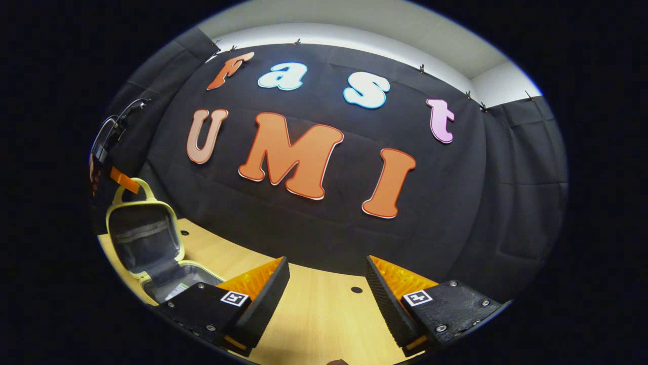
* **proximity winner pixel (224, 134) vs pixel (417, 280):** pixel (417, 280)
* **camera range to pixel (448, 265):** 0.628 m
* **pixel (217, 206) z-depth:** 0.607 m
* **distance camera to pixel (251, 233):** 0.631 m
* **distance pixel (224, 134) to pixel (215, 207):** 0.366 m
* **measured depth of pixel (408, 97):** 0.548 m
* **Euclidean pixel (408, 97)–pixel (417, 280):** 0.759 m
